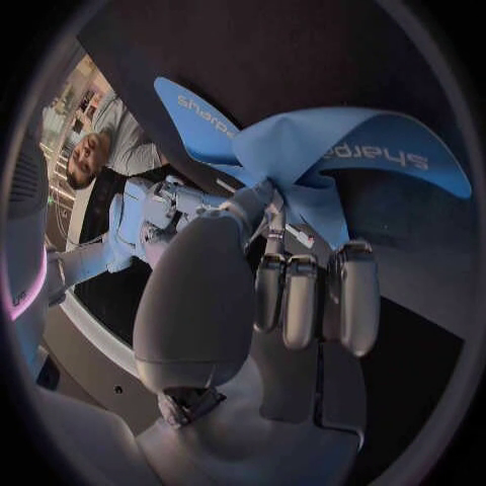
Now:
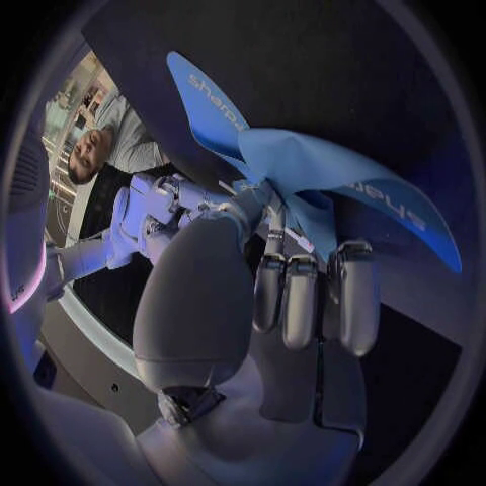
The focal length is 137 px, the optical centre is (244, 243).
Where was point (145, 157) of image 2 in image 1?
[143, 159]
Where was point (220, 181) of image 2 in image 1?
[219, 180]
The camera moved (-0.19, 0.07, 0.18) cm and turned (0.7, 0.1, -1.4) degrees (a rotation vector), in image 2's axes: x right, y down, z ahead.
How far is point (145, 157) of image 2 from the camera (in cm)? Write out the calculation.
In image 1: (143, 159)
Lens distortion: too large to triangulate
Estimated depth ≈ 58.8 cm
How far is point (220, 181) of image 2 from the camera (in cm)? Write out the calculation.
In image 1: (219, 180)
Lens distortion: too large to triangulate
Estimated depth ≈ 30.5 cm
